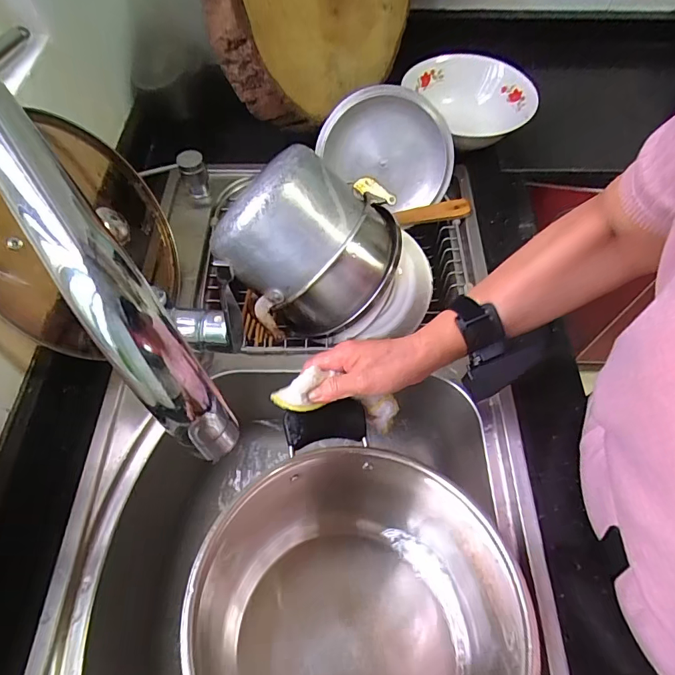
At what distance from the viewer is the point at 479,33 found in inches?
30.87

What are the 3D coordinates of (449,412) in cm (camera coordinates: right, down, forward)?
(13.8, 9.3, 54.7)

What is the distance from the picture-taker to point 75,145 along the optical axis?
0.483 metres

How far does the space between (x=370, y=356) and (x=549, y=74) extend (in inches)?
26.45

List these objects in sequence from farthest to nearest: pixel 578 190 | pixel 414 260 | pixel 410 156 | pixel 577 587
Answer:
pixel 578 190 → pixel 410 156 → pixel 414 260 → pixel 577 587

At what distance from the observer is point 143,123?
0.746 metres

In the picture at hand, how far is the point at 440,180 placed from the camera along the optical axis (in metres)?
0.620

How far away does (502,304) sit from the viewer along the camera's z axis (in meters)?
0.398

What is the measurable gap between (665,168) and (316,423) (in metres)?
0.335

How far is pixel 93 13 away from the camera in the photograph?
622mm

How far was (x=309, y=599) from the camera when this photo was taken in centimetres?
43.3

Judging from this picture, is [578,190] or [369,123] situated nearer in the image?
[369,123]

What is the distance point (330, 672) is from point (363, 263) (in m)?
0.401

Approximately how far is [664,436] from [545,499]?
0.228 m

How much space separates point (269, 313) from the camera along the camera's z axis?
53.8 cm

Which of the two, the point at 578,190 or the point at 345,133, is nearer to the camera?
the point at 345,133

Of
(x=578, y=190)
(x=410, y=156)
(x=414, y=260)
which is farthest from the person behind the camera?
(x=578, y=190)

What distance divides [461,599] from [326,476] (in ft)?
0.547

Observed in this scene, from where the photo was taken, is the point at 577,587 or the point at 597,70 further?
the point at 597,70

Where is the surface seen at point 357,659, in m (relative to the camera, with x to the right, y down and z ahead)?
(0.019, 0.296, 0.407)

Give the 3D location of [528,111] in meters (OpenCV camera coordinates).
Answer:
(0.273, -0.322, 0.633)

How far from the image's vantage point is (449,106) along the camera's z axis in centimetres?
67.9

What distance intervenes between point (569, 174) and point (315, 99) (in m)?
0.403
